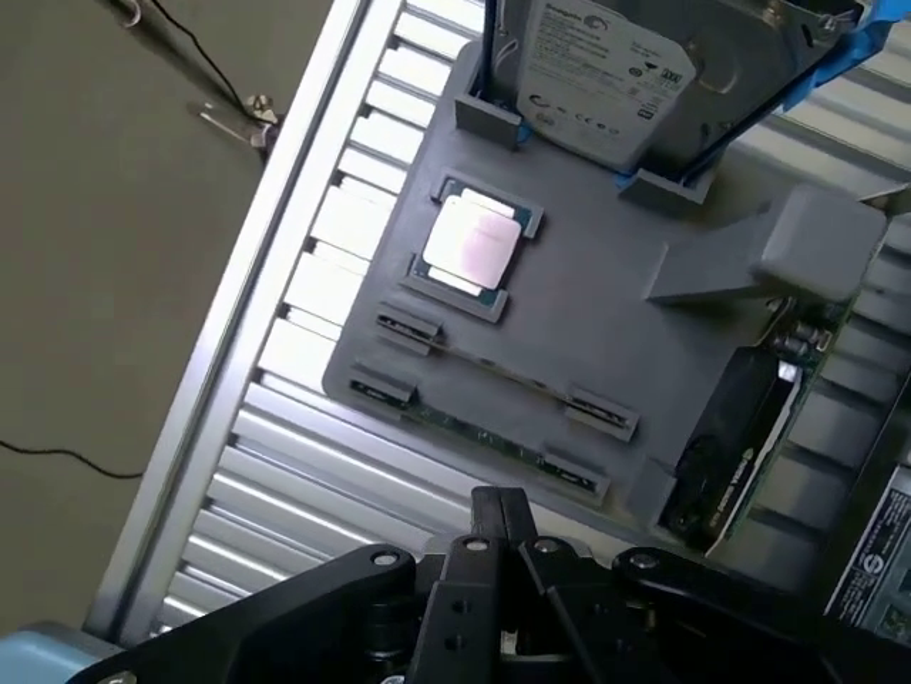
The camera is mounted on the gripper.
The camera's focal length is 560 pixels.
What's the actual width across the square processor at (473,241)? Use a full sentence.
A grasp on the square processor at (473,241) requires a jaw opening of about 42 millimetres.

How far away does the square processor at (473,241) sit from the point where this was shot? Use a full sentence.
From the viewpoint of this photo, the square processor at (473,241) is 288 millimetres away.

